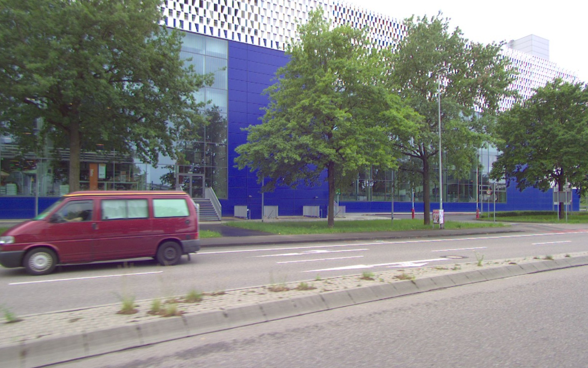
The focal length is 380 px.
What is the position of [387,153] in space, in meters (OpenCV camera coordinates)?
(5.50, -1.71, 22.62)

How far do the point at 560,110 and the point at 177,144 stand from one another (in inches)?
1495

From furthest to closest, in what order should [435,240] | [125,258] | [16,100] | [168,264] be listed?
[16,100]
[435,240]
[125,258]
[168,264]

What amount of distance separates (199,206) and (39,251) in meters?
3.87

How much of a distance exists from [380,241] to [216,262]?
8.20 meters

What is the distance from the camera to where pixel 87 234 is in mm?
8819

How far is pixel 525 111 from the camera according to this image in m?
39.4

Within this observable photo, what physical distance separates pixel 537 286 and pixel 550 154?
3682 centimetres

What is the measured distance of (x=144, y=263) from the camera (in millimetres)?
9318

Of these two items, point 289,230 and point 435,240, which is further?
point 289,230

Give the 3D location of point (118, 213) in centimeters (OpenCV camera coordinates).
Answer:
(-441, 71, 929)

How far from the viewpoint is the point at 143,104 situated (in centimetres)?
1839

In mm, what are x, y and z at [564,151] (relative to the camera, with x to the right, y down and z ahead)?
(24832, -2848, 36051)

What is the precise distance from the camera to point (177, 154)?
2309cm

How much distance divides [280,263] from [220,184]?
122ft

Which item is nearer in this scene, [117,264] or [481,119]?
[117,264]

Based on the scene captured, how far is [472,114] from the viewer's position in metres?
27.9

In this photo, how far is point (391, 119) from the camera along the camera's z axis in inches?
894

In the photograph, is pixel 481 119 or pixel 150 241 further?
pixel 481 119

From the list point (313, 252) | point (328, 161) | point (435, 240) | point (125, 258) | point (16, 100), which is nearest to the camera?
point (125, 258)

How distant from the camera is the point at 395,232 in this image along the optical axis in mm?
20213

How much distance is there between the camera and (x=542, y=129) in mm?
40952

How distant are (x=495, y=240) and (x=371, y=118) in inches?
416
